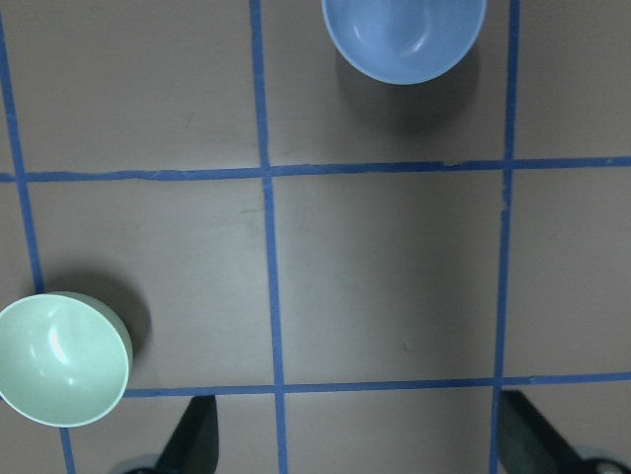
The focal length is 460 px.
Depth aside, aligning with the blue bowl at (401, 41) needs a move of 0.062m right and 0.208m up.
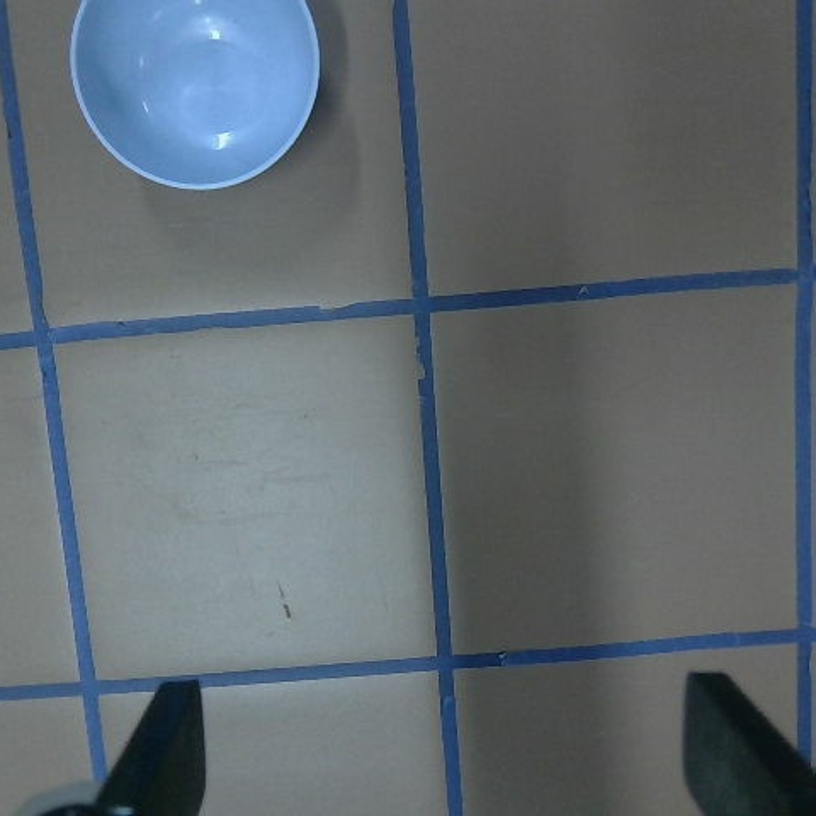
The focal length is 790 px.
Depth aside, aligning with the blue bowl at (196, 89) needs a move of 0.123m left and 0.214m up.
